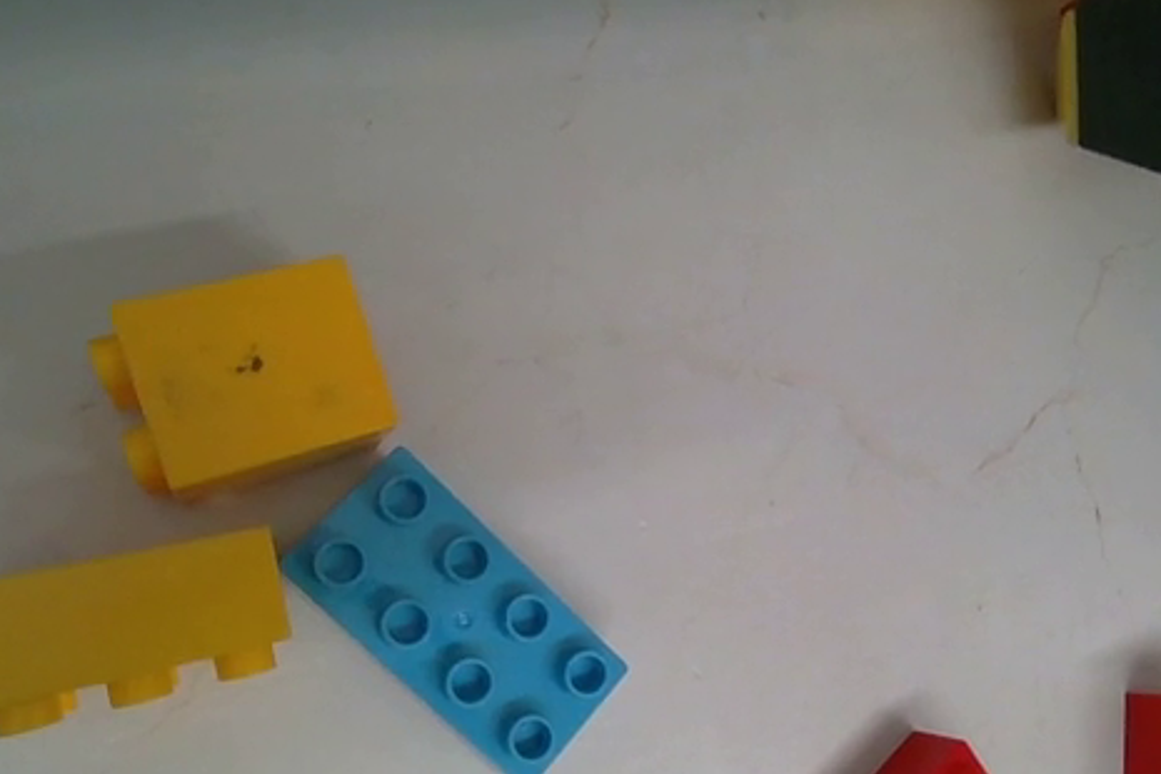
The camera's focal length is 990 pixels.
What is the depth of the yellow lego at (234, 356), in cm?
16.6
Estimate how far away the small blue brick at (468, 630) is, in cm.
18.8
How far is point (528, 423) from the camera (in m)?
0.21
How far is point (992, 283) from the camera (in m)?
0.27
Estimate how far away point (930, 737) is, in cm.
24.0
